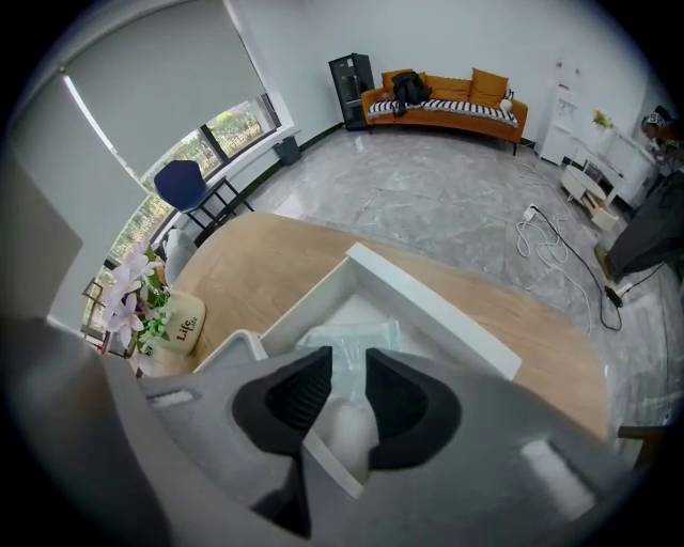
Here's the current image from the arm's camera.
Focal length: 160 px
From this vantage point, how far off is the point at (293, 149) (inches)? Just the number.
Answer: 67.4
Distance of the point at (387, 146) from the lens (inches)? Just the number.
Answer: 56.7
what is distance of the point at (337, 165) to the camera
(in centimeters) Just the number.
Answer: 145.4
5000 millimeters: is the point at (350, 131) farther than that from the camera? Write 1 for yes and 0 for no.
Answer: 0
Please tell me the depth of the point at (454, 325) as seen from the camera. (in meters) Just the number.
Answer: 0.112
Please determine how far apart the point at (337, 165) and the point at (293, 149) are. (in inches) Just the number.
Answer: 31.1
